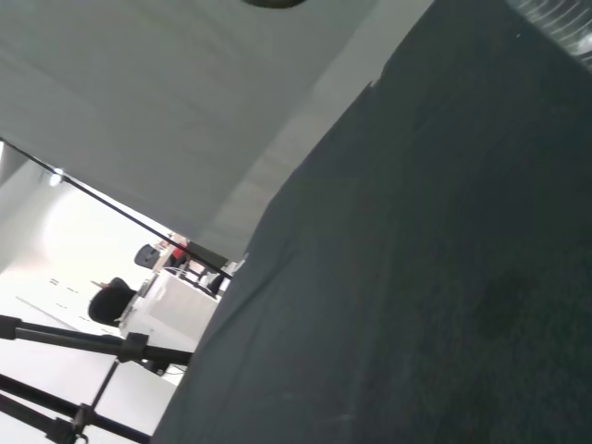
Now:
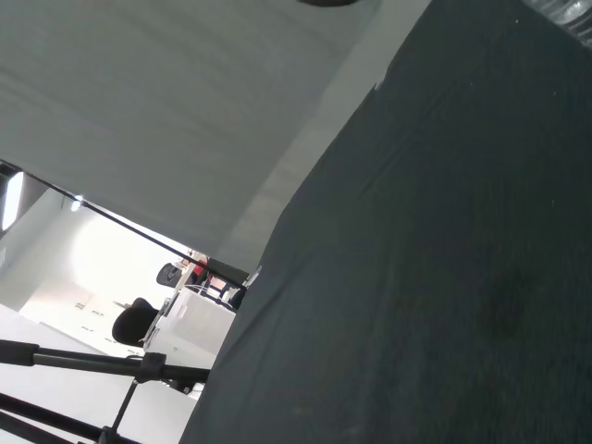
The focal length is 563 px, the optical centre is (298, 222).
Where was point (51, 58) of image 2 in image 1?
[41, 30]
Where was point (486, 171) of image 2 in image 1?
[484, 176]
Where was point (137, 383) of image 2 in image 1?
[119, 362]
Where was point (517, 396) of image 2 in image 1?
[509, 391]
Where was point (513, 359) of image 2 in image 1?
[506, 357]
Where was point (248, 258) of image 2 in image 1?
[231, 242]
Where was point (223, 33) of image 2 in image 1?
[218, 17]
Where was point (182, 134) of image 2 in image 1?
[171, 115]
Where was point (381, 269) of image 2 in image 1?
[375, 264]
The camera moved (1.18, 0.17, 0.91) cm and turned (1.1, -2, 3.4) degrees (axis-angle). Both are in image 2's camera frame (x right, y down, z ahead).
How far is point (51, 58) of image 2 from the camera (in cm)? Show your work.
Match in image 1: (41, 30)
Lens distortion: small
Without the rotation = (41, 30) rotated by (-1.1, 2, -3.4) degrees = (56, 59)
Parallax in x = 56 - 51 = 5 px, too small to triangulate
Depth by eye ≈ 188.6 cm
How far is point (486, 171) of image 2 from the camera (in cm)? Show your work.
Match in image 1: (484, 176)
Lens distortion: small
Without the rotation = (484, 176) rotated by (-1.1, 2, -3.4) degrees = (503, 175)
Parallax in x = 503 - 486 = 17 px
Pixels from centre = 503 - 298 = 205 px
Depth = (focal length × move right - pixels from centre × move ahead) / parallax = (563 × 1.18 - 205 × 0.91) / 17 = (664.34 - 186.55) / 17 = 477.79 / 17 = 28.1 cm
